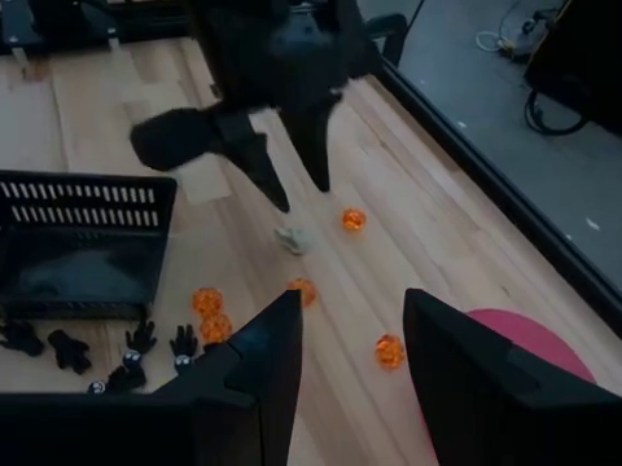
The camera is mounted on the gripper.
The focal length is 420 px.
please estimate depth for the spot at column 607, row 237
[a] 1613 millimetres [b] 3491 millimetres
a
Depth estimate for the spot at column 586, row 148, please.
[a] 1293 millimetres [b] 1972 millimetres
b
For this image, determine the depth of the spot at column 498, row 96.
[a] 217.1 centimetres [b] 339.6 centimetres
a
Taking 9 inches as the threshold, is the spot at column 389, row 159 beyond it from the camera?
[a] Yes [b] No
a
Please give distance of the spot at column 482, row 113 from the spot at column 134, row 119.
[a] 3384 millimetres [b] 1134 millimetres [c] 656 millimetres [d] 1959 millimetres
d
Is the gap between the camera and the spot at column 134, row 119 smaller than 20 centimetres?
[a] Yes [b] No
b
